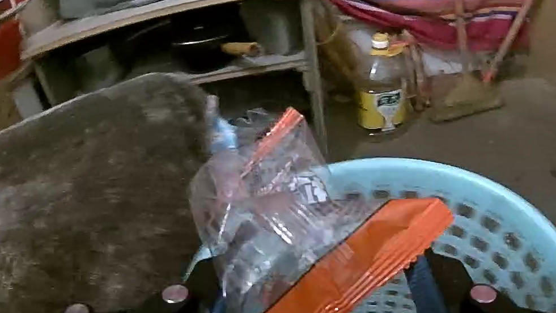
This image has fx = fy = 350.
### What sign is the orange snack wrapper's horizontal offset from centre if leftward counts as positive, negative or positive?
Negative.

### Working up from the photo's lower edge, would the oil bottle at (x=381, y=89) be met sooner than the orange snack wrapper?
No.

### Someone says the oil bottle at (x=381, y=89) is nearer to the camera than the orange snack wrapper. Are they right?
No.

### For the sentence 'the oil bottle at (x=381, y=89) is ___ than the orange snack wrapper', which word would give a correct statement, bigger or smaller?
Bigger.

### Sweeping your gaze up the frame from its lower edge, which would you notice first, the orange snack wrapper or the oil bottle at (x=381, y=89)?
The orange snack wrapper.

